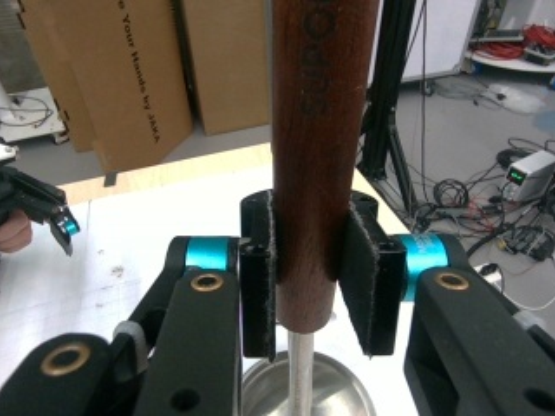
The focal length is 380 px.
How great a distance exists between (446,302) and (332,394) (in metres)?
0.36

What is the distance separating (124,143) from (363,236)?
164.0 centimetres

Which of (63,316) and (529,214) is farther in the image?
(529,214)

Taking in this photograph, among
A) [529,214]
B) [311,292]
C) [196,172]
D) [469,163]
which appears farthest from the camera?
[469,163]

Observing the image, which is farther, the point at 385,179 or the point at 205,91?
the point at 205,91

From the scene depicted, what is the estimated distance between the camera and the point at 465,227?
145.2cm

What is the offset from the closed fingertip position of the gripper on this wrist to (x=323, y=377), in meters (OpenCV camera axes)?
(0.041, 0.169, 0.279)

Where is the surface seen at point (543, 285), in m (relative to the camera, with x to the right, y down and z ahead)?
(0.873, 0.254, 1.252)

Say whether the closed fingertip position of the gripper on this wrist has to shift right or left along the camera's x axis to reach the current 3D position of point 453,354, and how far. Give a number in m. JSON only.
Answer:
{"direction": "right", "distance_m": 0.020}

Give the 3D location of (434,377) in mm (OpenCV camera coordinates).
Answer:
(29, 31, 70)

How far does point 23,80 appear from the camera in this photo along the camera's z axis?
260.3 centimetres

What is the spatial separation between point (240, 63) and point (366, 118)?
717 mm

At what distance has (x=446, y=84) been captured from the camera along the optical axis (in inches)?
95.45

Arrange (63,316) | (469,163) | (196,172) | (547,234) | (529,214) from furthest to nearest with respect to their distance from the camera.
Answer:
(469,163) > (529,214) > (547,234) > (196,172) > (63,316)

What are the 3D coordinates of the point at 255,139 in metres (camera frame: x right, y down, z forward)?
(-0.114, -0.356, 1.956)

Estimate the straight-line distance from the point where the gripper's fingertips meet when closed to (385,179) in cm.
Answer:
163.5

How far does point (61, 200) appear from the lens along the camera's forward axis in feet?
1.33

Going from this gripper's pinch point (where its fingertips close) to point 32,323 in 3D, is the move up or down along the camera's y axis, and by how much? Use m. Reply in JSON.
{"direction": "down", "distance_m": 0.136}

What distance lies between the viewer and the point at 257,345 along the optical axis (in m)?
0.08

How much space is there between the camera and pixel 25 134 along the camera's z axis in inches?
75.53

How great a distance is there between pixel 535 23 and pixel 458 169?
1.45 m

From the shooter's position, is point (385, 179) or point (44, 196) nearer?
point (44, 196)

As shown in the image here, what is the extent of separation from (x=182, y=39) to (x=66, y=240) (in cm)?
162.1

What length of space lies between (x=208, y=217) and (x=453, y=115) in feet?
6.45

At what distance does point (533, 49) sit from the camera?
2.30 meters

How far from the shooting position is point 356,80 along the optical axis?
0.237 feet

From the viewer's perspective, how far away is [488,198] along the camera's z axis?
5.187 feet
